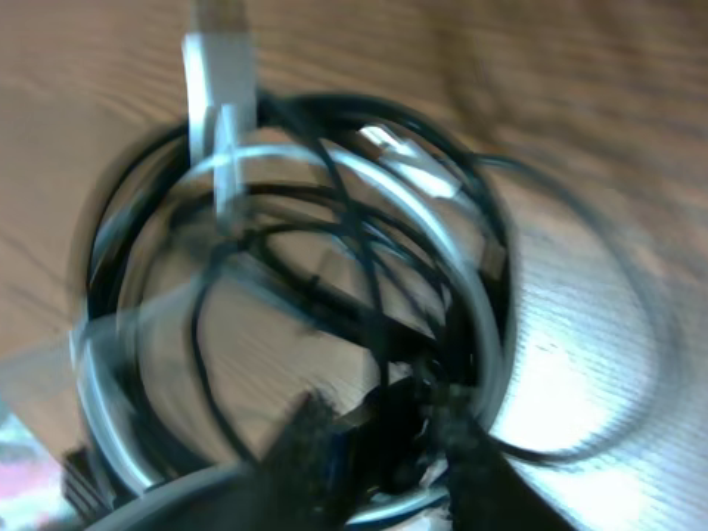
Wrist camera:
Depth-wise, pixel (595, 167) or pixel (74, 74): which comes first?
pixel (595, 167)
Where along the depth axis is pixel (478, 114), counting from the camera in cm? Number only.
23.6
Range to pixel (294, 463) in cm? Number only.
6.7
